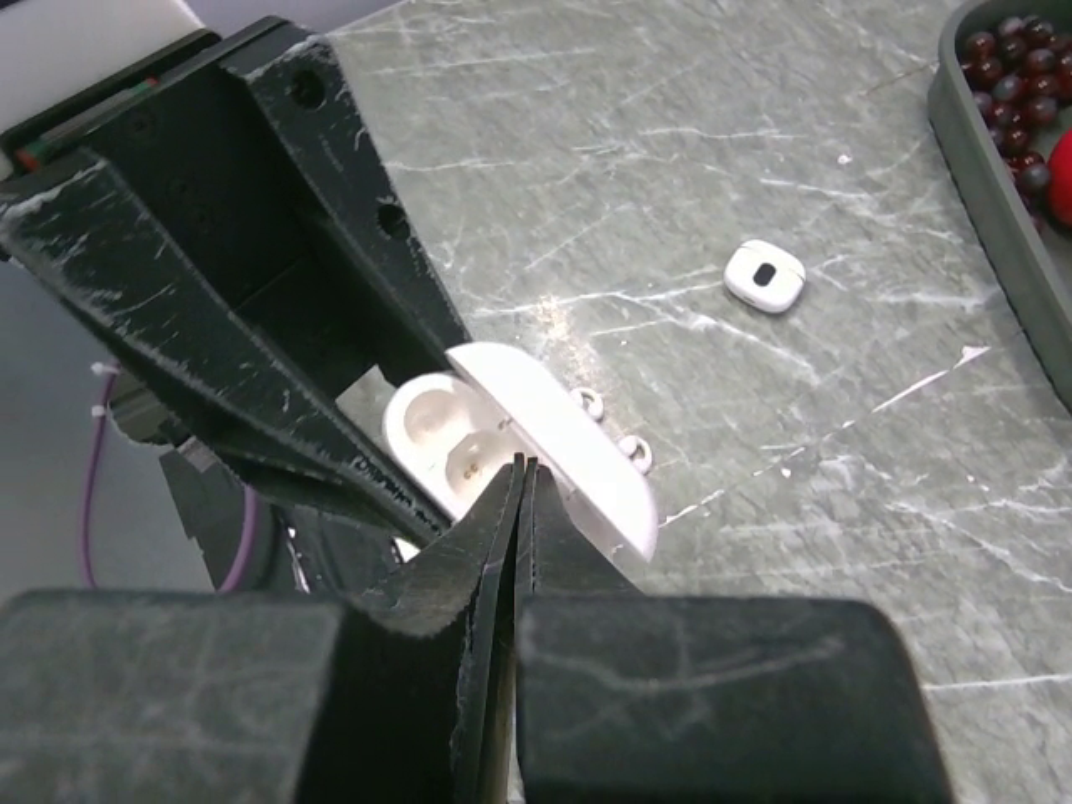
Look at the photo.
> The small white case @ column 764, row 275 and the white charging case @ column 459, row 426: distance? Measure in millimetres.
Roughly 367 mm.
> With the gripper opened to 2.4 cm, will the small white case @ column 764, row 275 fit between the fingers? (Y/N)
N.
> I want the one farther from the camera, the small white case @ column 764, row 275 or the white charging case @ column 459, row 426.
The small white case.
